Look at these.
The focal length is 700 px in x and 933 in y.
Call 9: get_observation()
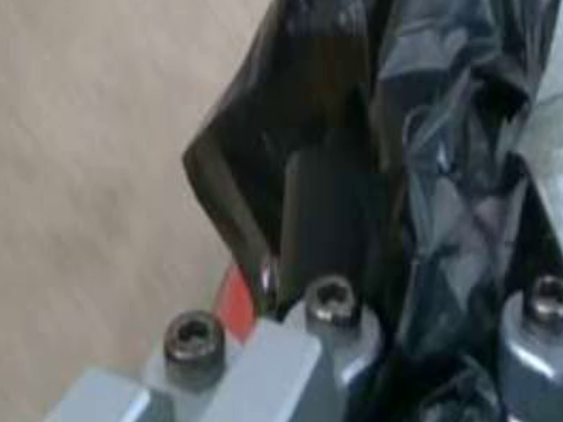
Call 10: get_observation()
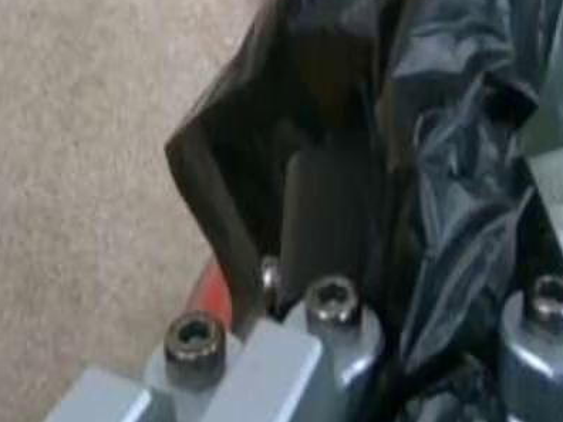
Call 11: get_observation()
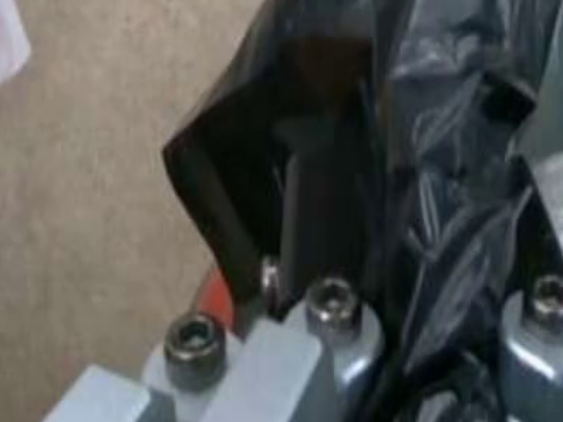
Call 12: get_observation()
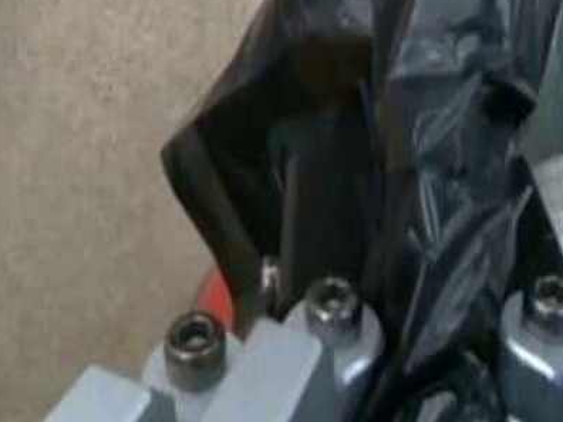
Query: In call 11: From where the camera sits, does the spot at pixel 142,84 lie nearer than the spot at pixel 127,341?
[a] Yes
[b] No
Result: b
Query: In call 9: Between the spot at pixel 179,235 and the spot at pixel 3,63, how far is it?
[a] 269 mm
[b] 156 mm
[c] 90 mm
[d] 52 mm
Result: b
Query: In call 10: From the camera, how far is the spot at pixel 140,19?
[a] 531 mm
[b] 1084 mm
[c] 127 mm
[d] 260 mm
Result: a
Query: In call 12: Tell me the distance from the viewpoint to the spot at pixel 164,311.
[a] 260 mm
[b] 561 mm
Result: b
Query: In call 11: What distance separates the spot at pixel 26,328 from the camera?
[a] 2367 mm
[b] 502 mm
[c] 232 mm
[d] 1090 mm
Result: b
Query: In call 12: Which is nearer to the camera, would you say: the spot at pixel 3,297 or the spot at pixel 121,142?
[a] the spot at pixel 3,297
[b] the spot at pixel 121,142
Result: a
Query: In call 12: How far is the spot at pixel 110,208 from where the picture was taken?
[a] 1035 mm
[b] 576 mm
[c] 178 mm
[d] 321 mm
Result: b
